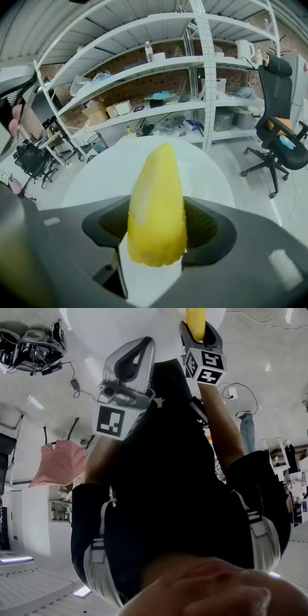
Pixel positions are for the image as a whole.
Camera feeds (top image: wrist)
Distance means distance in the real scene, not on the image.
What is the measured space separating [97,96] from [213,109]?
173.0 centimetres

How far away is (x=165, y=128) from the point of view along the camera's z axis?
3.891 ft

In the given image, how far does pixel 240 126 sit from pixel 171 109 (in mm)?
959

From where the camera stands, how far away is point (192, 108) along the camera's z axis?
0.757 metres

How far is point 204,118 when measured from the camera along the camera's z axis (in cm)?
122.4

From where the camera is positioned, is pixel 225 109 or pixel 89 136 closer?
pixel 225 109

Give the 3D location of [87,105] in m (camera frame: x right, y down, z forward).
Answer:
(-0.751, -0.552, 0.827)

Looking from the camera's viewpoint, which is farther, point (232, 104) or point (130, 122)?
point (130, 122)

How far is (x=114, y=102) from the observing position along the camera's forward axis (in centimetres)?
136.3

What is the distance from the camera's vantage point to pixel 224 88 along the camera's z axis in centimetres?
74.8

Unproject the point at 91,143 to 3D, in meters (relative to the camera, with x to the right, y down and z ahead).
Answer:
(-0.889, -0.148, 1.151)

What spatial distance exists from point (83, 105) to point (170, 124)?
1642 millimetres

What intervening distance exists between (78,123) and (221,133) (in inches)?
106.28

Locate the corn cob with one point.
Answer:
(155, 199)

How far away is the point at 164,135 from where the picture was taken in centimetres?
113.7

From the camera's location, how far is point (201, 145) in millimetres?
1105

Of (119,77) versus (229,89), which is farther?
(229,89)

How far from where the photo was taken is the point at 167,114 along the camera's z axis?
1331 mm
